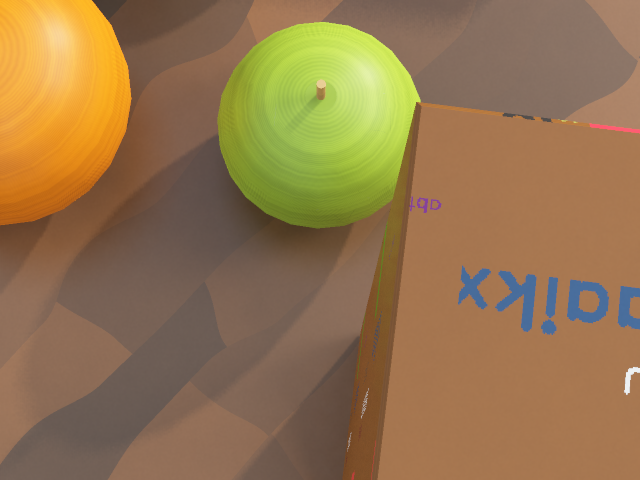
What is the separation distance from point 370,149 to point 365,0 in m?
0.083

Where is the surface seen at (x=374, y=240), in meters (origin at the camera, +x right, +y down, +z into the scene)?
(0.017, 0.000, 0.421)

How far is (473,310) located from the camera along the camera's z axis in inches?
7.30

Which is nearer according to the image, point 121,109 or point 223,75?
point 121,109

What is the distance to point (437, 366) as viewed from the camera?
184 millimetres

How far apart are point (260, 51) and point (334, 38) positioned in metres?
0.022

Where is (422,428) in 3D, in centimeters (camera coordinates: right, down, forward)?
(1.4, 2.6, 18.2)

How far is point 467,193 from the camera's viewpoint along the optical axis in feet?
0.620

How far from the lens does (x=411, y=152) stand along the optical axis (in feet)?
0.626

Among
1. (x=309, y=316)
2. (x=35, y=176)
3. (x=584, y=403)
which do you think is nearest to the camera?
(x=584, y=403)

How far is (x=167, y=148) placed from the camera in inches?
16.80

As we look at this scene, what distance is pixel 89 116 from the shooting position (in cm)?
37.1

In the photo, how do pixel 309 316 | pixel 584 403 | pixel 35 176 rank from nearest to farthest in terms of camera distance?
pixel 584 403
pixel 35 176
pixel 309 316

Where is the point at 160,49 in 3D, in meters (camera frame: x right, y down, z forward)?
(-0.052, -0.062, 0.434)

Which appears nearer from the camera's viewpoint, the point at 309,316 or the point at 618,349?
the point at 618,349

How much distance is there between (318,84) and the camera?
36.2 centimetres

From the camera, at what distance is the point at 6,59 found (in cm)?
35.8

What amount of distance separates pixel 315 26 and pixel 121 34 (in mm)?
80

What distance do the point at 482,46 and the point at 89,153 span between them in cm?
13.7

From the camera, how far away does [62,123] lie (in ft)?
1.199

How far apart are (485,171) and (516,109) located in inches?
9.69

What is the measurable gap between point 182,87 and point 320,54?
0.071 metres
